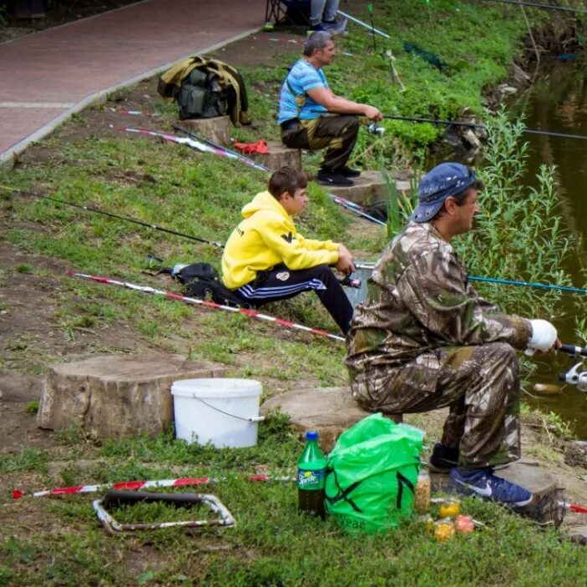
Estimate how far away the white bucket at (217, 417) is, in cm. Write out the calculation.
Opposite edges: (173, 418), (263, 418)
Actual size ≈ 35.3 cm
Size in the image = 263 − 173 = 90 px
Focal length ≈ 1360 px
Depth = focal length × actual size / size in the image = 1360 × 35.3 / 90 = 533.4 cm
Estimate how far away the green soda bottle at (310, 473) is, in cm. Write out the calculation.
Opposite edges: (313, 430), (310, 514)
Actual size ≈ 28.8 cm
Size in the image = √((313 − 310)² + (514 − 430)²) = 84 px
Depth = focal length × actual size / size in the image = 1360 × 28.8 / 84 = 466.3 cm
